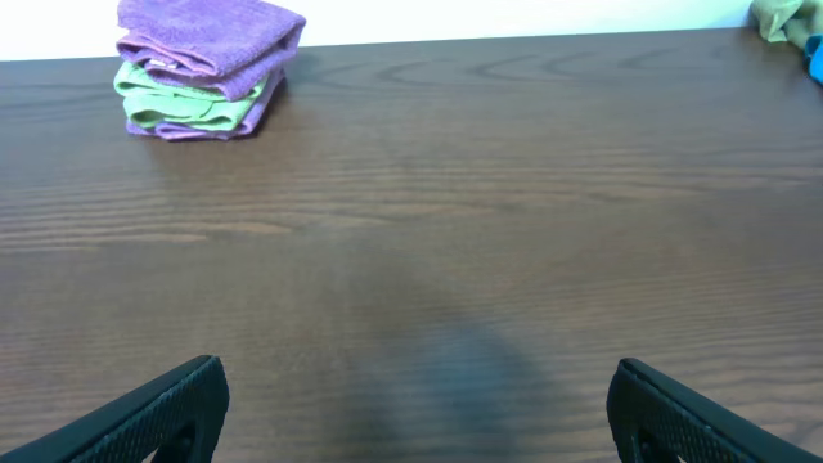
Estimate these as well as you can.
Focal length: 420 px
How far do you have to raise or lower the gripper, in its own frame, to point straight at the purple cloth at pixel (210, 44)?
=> 6.0 centimetres up
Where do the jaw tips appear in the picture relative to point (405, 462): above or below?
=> Above
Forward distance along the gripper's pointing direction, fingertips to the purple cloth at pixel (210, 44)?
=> 32.6 centimetres
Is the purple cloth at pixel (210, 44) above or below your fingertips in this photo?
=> Above
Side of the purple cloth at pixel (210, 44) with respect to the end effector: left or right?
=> Left
